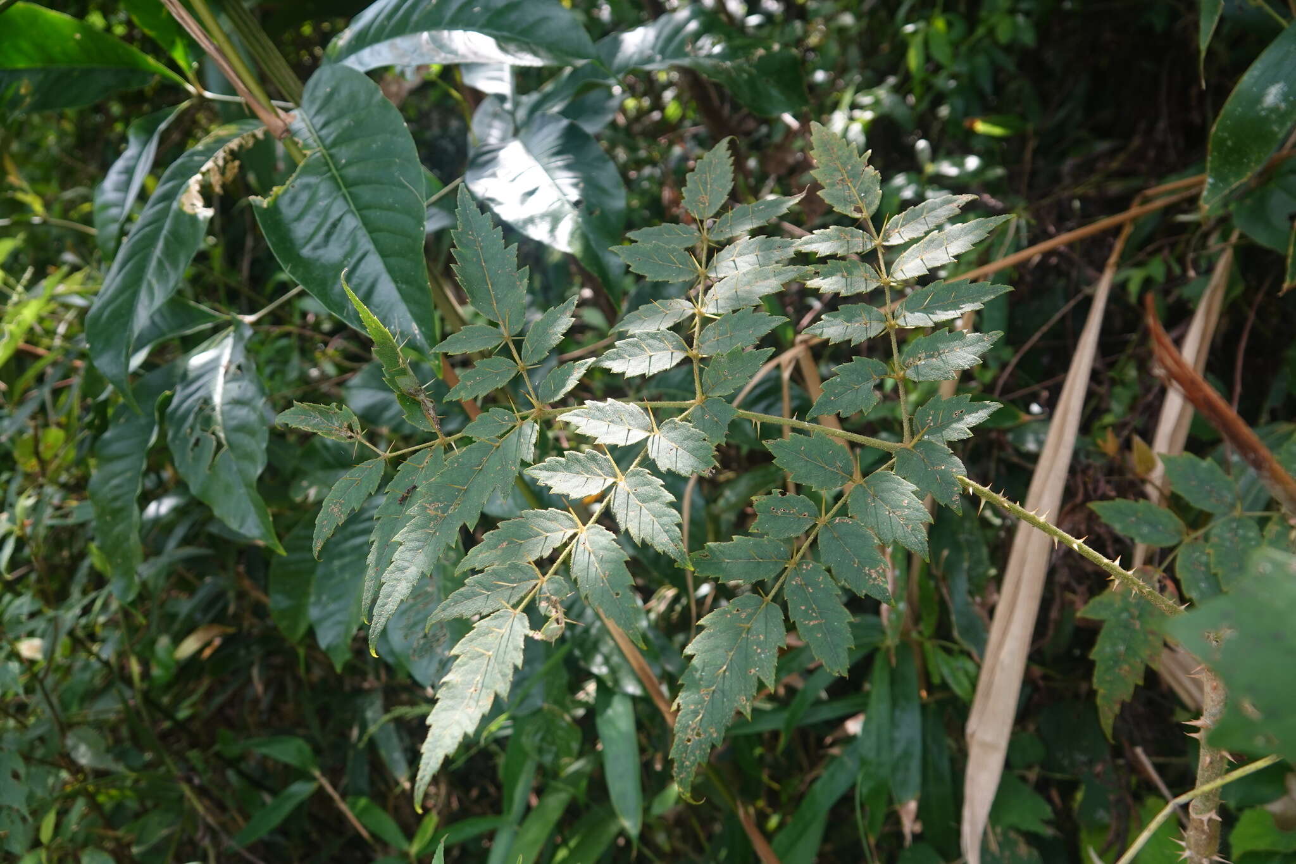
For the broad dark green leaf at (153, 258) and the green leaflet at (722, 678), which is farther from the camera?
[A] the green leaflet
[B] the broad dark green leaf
B

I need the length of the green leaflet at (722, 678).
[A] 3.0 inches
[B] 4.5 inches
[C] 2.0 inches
A

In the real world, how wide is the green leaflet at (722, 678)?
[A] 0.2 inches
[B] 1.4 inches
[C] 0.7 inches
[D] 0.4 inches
B

